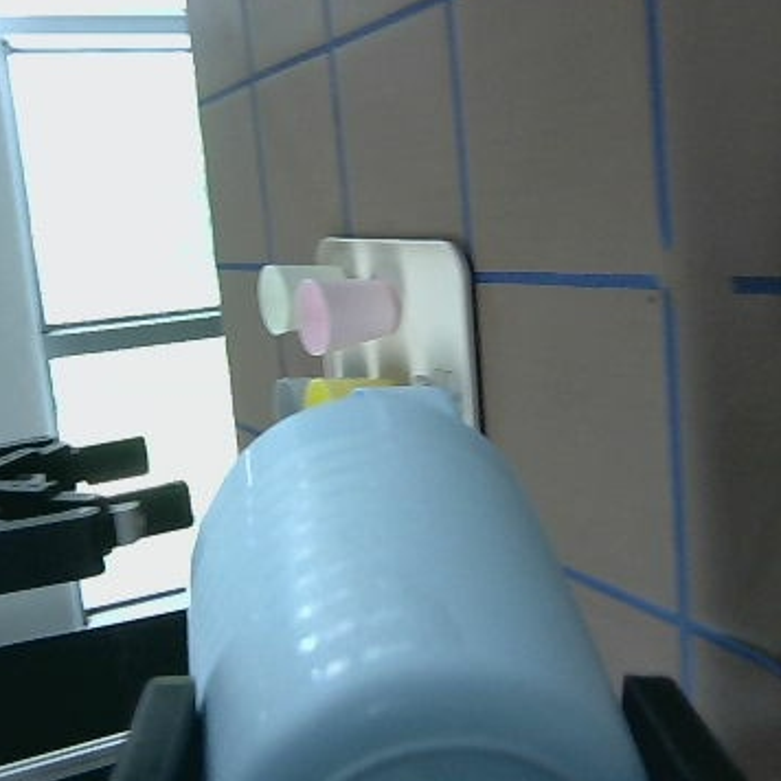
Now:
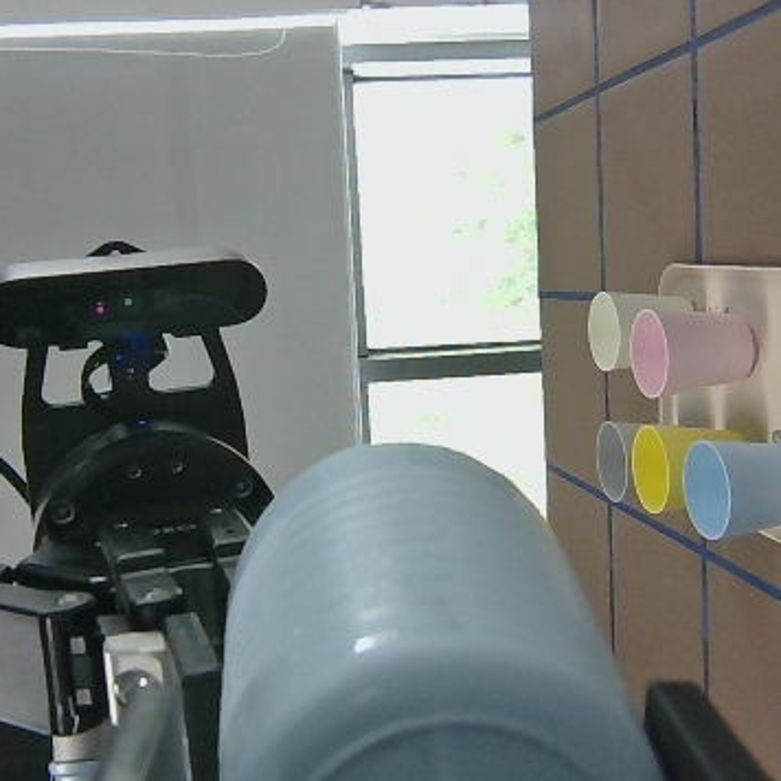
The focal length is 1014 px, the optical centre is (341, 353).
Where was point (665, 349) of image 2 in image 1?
[326, 313]
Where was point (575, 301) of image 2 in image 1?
[247, 272]
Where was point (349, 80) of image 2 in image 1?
[5, 51]
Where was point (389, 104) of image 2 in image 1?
[49, 76]
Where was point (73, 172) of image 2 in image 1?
out of view
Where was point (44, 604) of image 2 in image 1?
moved
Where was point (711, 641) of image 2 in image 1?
hidden
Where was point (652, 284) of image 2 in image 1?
[311, 255]
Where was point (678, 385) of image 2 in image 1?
[339, 342]
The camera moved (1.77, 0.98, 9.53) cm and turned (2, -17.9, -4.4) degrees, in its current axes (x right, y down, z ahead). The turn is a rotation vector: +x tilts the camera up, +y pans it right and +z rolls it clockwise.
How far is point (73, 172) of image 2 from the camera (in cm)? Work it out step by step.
Same point in image 1: out of view, so can't triangulate
Depth: about 252.6 cm
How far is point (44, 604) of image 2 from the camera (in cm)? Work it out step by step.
Same point in image 1: it moved, so can't triangulate
Depth: about 22.8 cm
